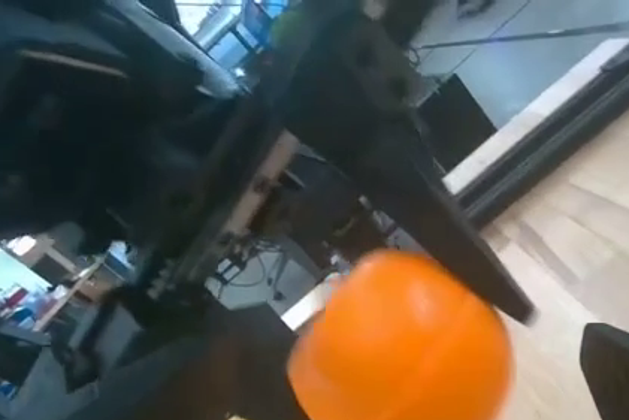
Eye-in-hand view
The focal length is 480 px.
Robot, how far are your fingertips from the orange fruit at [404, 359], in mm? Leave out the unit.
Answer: 5
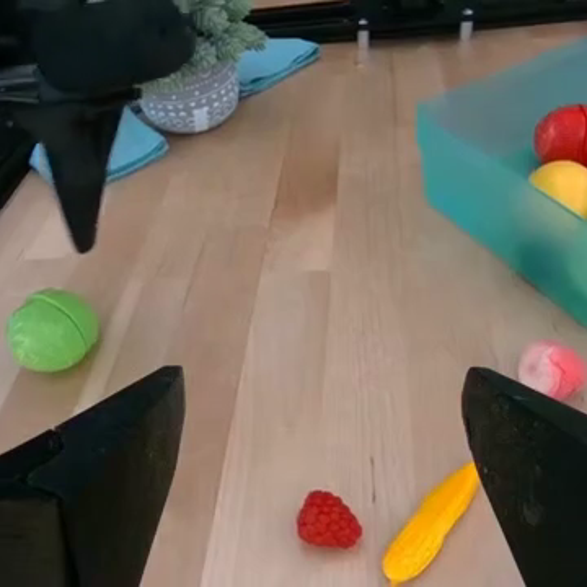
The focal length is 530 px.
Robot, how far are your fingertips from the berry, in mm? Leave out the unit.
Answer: 134
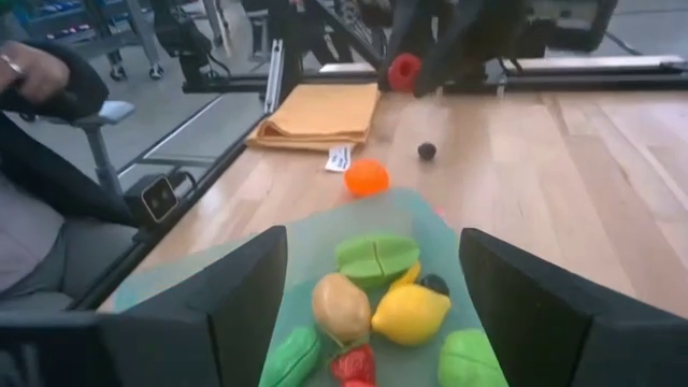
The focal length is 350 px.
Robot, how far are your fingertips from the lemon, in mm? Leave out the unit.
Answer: 160
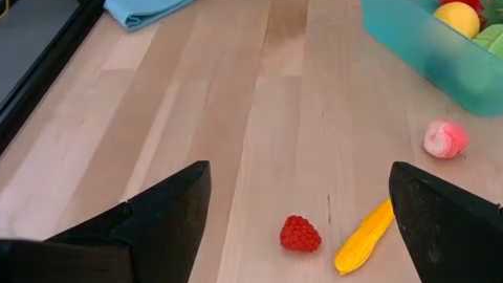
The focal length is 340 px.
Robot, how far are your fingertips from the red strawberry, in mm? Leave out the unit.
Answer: 125
